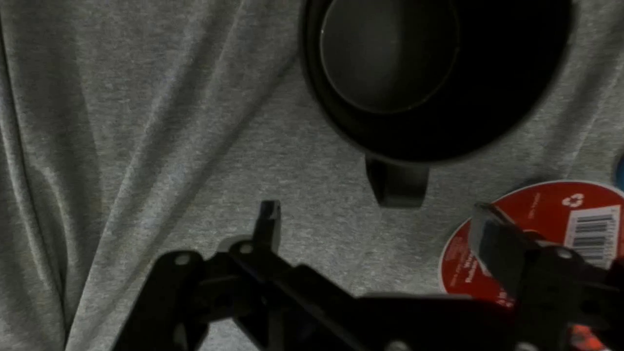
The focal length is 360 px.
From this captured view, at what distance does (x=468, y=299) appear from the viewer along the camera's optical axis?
3.81 inches

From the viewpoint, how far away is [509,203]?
0.732 feet

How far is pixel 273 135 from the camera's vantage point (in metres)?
0.220

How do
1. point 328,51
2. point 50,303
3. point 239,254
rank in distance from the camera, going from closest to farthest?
point 239,254 < point 328,51 < point 50,303

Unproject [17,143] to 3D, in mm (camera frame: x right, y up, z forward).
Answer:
(-173, 20, 210)

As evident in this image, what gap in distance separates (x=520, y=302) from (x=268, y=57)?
170 millimetres

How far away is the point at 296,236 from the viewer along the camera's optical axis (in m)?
0.243

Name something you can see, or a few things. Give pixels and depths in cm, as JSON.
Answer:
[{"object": "skewed handle", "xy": [402, 187], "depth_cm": 14.4}]

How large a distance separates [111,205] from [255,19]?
15.3 centimetres

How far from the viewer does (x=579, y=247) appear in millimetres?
170

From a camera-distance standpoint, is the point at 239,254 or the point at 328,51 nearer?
the point at 239,254

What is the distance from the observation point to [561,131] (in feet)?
0.703

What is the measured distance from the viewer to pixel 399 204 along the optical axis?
5.76 inches

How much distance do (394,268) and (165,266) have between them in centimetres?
18.0

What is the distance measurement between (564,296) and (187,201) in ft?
0.678

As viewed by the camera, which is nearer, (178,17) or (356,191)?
(178,17)

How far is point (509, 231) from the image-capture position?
13.2 cm

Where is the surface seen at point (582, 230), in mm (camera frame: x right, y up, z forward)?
(132, -26, 176)
